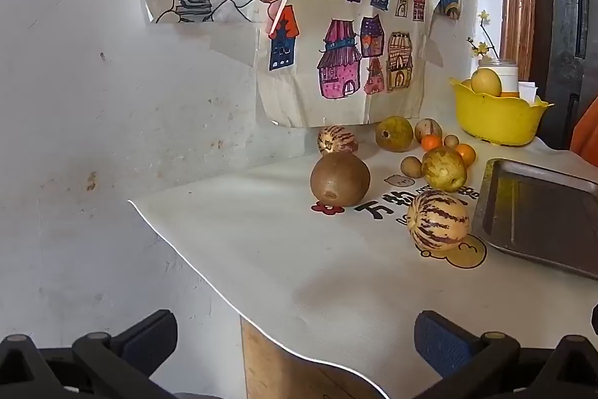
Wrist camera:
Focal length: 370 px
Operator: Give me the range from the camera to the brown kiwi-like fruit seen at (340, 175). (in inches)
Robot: 14 inches.
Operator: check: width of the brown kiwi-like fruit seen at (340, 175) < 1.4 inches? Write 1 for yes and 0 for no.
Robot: 0
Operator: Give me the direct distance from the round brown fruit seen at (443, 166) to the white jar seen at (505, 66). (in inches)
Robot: 14 inches.
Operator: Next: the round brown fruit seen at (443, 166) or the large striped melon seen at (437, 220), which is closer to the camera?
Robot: The large striped melon.
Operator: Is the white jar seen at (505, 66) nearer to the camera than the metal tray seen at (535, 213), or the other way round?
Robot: The metal tray.
